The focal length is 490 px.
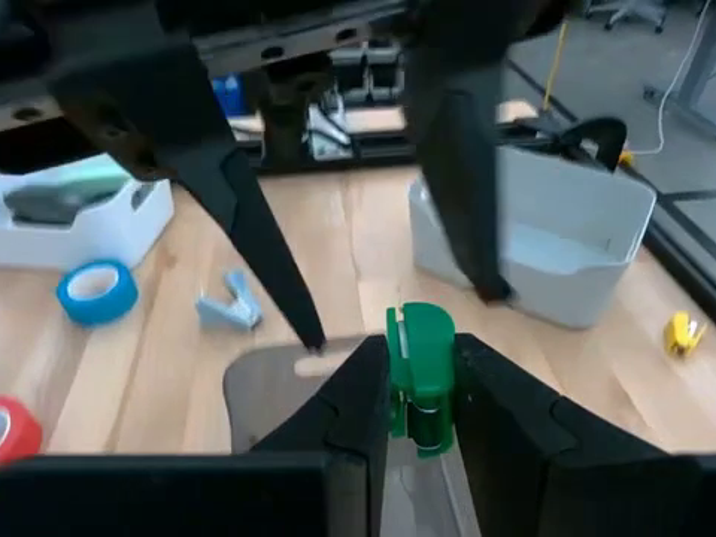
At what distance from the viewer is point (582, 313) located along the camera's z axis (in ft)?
1.296

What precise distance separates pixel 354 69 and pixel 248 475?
2252mm

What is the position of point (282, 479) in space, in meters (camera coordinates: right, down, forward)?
(-0.005, 0.015, 0.035)

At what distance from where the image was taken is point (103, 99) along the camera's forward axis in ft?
0.330

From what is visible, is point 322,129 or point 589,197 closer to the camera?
point 589,197

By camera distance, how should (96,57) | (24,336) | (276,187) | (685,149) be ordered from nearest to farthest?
(96,57), (24,336), (276,187), (685,149)

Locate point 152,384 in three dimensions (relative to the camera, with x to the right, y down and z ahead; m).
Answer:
(-0.160, 0.091, 0.379)

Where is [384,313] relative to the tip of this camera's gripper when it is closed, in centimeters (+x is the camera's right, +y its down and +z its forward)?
(1.0, 2.1, 32.2)

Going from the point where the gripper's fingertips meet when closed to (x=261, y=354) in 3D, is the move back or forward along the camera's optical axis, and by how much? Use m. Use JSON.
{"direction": "forward", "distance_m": 0.191}

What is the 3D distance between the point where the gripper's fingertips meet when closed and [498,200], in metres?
0.045

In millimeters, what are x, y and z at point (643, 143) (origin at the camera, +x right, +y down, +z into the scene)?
(1496, -652, 2473)

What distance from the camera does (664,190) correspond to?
2.136 meters

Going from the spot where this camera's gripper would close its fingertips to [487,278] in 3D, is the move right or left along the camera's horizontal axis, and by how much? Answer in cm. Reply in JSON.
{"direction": "right", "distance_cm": 2.0}

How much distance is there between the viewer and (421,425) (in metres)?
0.098

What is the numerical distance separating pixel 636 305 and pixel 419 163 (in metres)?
0.371

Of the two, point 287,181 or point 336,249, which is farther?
point 287,181

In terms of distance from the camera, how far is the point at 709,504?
34mm

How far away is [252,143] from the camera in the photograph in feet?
2.123

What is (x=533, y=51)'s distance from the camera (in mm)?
3626

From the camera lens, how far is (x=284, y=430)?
0.064 metres

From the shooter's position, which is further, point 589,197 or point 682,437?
point 589,197

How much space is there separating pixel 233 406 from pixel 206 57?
21.7 centimetres

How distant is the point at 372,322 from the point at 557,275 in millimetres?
158

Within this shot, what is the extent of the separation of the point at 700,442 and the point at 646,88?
11.100 ft

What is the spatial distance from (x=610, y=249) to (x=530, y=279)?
13.4 centimetres

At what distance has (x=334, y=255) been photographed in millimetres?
495

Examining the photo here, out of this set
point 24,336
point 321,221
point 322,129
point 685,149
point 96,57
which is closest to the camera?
point 96,57
